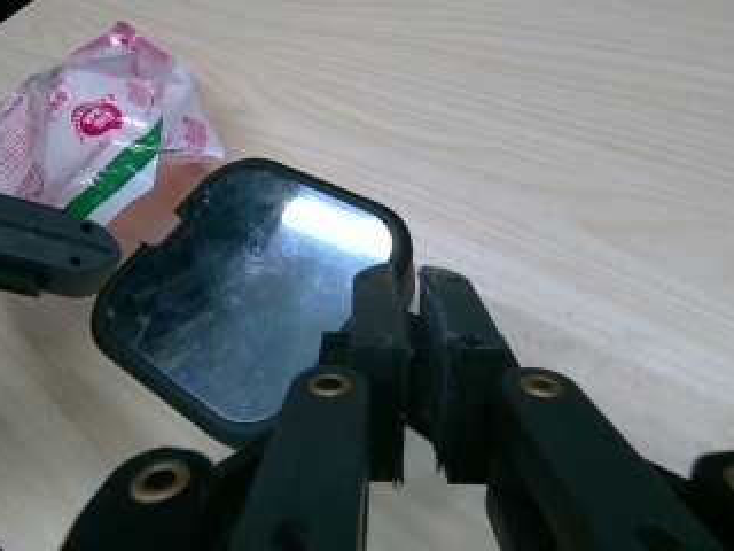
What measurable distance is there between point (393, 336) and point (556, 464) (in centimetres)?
3.0

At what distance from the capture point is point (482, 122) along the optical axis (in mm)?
270

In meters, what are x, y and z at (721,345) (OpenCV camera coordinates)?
(0.135, 0.027, 0.190)

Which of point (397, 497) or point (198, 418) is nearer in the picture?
point (198, 418)

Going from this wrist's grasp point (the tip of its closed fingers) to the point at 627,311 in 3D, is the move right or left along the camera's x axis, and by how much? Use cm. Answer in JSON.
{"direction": "right", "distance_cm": 9.8}

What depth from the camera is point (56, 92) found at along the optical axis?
23.0 centimetres

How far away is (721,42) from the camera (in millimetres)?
272

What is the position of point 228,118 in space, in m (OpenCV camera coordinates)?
(-0.086, -0.097, 0.306)

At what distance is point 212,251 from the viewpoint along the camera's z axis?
13.9 centimetres

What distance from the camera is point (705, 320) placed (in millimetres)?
196

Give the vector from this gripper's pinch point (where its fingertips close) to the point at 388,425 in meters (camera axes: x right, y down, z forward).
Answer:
(-0.005, 0.017, -0.036)

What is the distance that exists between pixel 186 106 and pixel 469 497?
9.17 inches

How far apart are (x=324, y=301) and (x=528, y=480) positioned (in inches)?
2.50

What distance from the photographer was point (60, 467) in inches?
8.15

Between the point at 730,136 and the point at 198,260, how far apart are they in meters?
0.251

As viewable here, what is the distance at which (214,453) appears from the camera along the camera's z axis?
0.654 feet

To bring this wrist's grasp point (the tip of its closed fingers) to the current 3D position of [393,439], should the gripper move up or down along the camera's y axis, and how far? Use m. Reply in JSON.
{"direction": "down", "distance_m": 0.019}

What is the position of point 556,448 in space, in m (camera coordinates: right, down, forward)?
(0.022, 0.020, 0.057)

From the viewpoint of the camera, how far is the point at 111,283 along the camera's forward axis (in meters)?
0.139

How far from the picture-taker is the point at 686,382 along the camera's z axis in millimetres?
185

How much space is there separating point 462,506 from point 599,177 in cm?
16.3

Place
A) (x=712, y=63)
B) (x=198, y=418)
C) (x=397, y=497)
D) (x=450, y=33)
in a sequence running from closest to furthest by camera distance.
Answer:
(x=198, y=418) < (x=397, y=497) < (x=712, y=63) < (x=450, y=33)

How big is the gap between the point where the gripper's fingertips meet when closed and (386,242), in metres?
0.018

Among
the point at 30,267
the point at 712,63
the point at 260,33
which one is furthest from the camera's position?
the point at 260,33

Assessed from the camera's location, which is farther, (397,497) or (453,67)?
(453,67)

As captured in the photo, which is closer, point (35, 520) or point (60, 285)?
point (60, 285)

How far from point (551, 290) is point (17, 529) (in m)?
0.239
